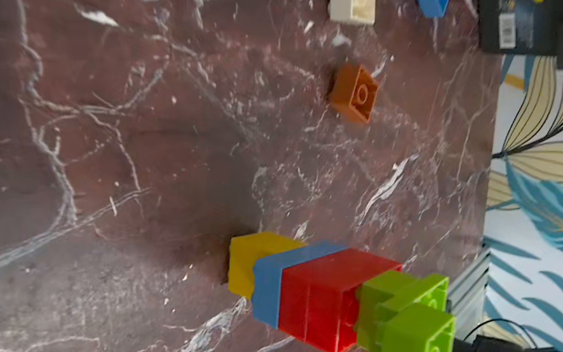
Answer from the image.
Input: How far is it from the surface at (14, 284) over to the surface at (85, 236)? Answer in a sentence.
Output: A straight line from the surface at (14, 284) to the surface at (85, 236) would be 0.031 m long.
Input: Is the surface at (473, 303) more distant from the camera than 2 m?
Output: no
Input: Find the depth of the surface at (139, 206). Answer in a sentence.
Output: Measured from the camera, the surface at (139, 206) is 0.231 m away.
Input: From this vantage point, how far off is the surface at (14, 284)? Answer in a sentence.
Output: The camera depth at the surface at (14, 284) is 0.195 m.
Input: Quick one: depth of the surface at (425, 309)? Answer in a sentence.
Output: The surface at (425, 309) appears at a camera distance of 0.176 m.
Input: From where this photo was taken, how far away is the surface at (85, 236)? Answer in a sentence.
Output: In this image, the depth of the surface at (85, 236) is roughly 0.213 m.
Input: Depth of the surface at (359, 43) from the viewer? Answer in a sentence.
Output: Along the camera's viewing axis, the surface at (359, 43) is 0.353 m out.
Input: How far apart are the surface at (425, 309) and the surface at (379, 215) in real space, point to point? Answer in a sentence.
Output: In the real scene, the surface at (425, 309) and the surface at (379, 215) are separated by 0.244 m, point to point.
